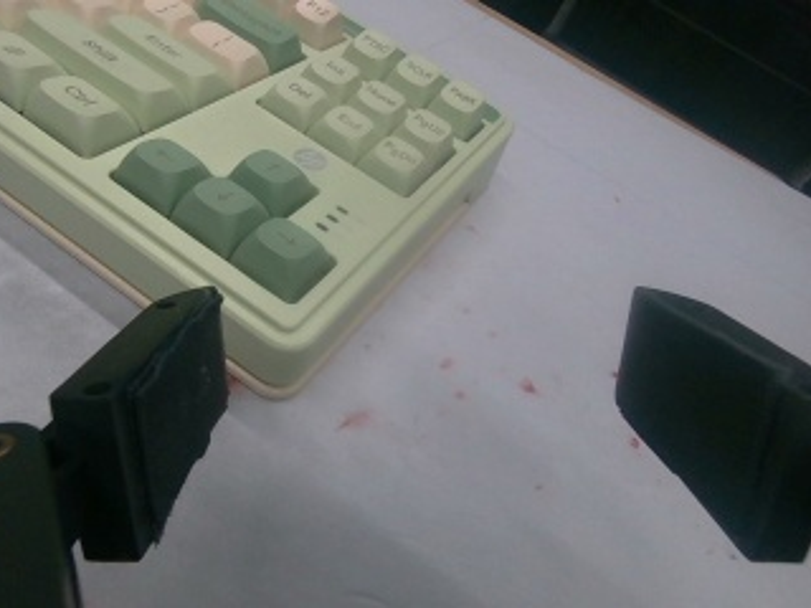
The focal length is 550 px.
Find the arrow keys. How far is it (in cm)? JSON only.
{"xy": [224, 211], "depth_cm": 13.0}
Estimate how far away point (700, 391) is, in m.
0.082
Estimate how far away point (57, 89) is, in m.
0.139
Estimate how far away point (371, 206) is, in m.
0.159
